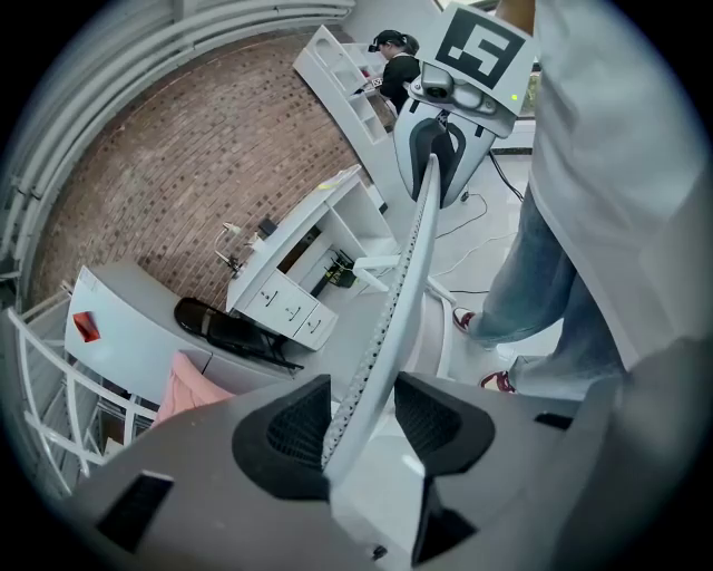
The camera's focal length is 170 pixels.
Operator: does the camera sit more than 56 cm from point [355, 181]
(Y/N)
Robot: Y.
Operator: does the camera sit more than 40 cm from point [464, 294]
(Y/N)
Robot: Y.
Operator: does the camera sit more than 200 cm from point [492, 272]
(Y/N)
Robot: N.
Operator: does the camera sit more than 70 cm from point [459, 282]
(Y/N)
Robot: Y.
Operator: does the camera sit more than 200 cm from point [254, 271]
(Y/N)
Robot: N.
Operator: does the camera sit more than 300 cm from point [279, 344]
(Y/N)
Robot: N.
